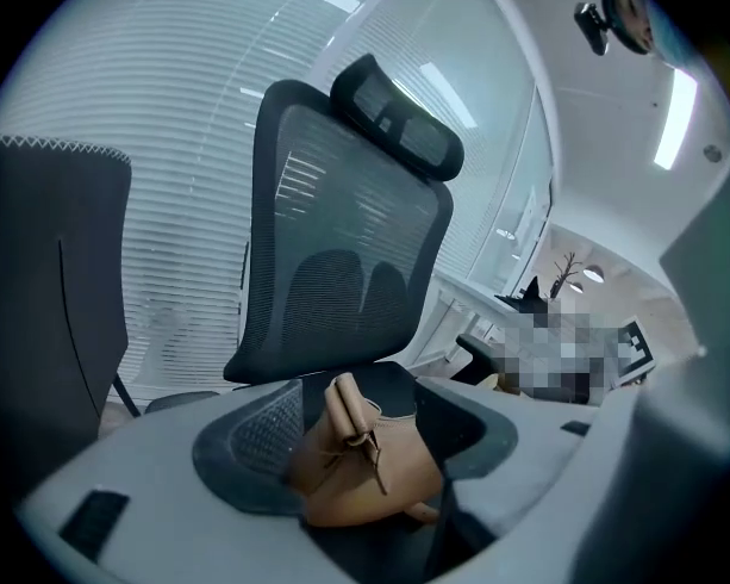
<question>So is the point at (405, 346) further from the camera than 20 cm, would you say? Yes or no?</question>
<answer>Yes</answer>
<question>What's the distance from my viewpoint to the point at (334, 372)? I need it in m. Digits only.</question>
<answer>0.428</answer>
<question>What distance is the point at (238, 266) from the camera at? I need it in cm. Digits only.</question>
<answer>40.4</answer>
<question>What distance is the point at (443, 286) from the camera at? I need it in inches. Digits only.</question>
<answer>28.5</answer>
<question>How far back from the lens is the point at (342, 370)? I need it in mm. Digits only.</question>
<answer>450</answer>
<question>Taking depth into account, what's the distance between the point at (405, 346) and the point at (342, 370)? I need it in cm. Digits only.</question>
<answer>21.7</answer>
